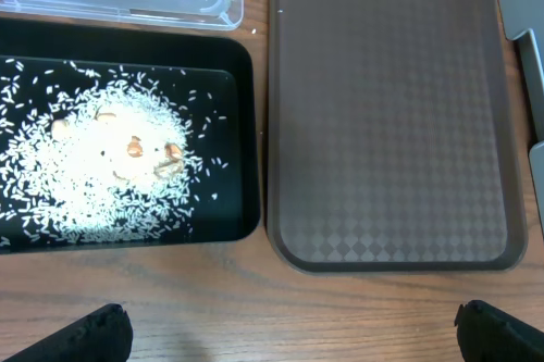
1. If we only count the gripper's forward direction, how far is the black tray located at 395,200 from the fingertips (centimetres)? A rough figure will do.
Roughly 27 centimeters.
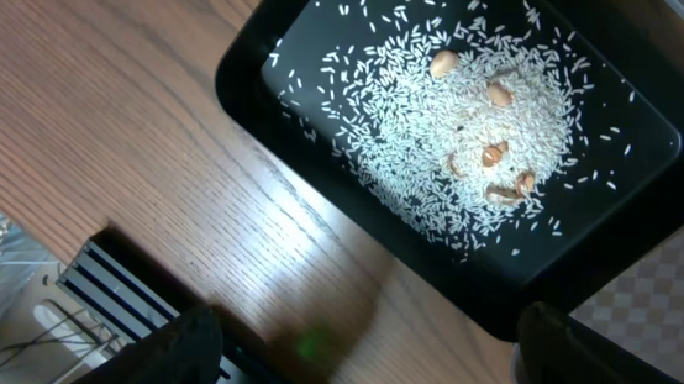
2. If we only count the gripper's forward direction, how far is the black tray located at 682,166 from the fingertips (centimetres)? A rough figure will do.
Roughly 16 centimeters.
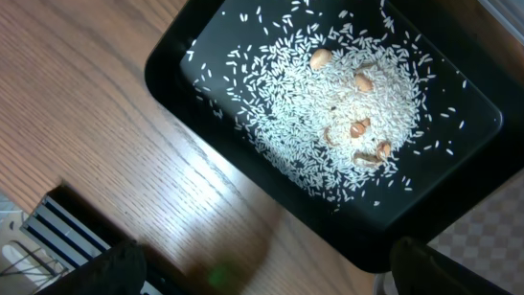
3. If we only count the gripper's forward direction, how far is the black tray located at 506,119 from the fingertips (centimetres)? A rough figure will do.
Roughly 17 centimeters.
